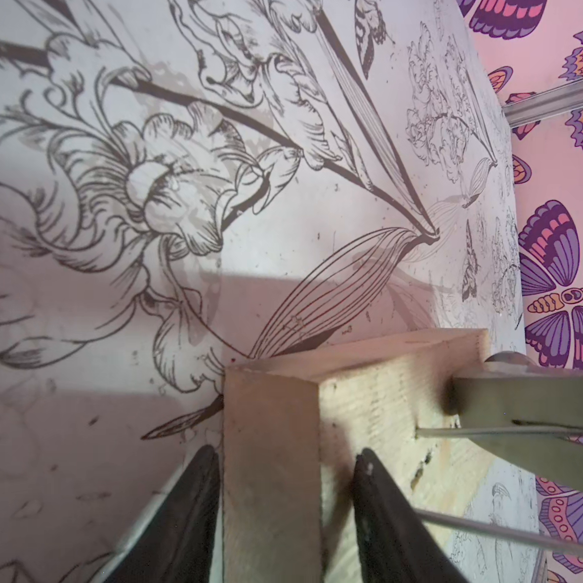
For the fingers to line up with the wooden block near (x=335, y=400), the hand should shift 1.2 centimeters to the right.
